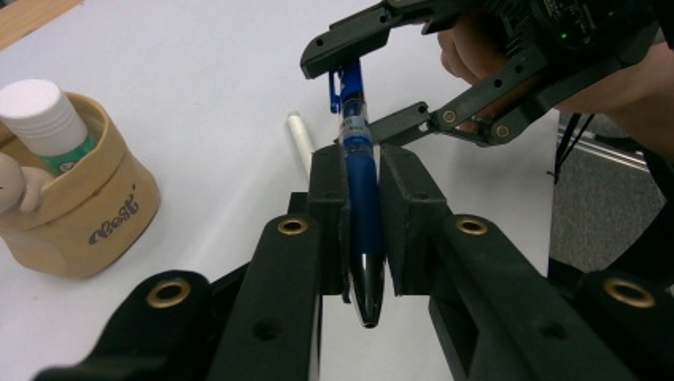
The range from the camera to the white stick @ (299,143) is 0.269 metres.
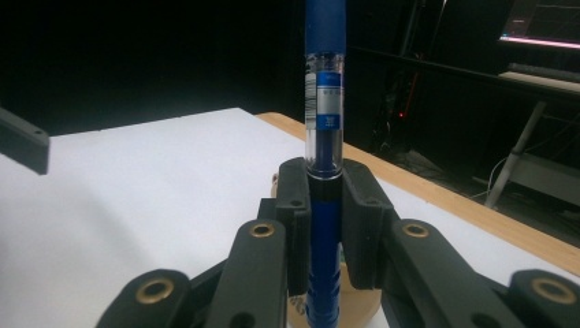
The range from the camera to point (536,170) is 1.331 metres.
